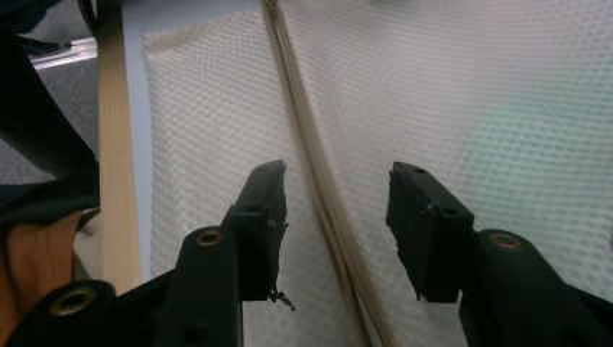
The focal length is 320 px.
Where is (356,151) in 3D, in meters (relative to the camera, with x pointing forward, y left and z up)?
(0.148, -0.024, 0.010)

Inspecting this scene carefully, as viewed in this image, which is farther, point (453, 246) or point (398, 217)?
point (398, 217)

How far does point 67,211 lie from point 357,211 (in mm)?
222

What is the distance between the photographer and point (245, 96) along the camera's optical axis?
164mm

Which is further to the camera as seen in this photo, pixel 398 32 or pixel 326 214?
pixel 398 32

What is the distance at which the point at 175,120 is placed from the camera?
0.16 m

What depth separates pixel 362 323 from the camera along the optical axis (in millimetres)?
118

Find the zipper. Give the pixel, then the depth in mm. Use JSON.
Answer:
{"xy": [318, 188], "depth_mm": 141}

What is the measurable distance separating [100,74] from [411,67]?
7.49 inches

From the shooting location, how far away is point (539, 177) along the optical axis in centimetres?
13.3

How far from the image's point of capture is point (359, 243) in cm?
12.9

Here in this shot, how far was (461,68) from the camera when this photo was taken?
0.539ft

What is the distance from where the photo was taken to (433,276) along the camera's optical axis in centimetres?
7.2

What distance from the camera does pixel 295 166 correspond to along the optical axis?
0.480 feet

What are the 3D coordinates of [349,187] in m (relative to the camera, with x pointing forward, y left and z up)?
(0.141, -0.019, -0.006)

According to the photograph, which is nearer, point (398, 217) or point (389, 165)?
point (398, 217)

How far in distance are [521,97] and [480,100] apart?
0.060ft

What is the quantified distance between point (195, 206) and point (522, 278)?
0.12 meters
